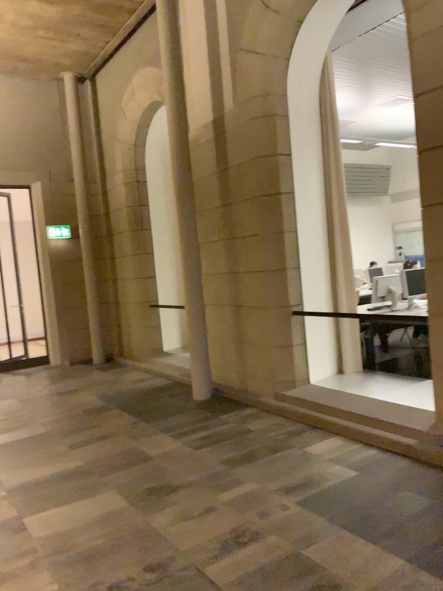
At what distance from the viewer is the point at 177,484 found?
3.31 metres

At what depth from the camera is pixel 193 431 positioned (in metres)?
4.36

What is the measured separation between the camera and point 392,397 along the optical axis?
4.35 meters

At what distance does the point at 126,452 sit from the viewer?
3.98m

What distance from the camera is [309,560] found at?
236 cm

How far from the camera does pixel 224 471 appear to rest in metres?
3.48

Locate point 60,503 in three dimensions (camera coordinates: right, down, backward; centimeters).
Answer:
(-104, 139, -319)

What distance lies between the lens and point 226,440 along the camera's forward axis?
4.07 metres

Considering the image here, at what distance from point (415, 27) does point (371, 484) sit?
3080mm

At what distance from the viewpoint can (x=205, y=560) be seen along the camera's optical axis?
243 cm

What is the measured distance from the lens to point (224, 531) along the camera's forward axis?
2689 mm

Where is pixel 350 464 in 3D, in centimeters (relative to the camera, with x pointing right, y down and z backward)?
(90, 121, -342)

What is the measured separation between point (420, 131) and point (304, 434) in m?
2.51

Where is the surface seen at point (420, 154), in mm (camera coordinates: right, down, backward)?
(1425, -959, -3514)

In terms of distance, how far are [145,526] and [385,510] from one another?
1.36 meters
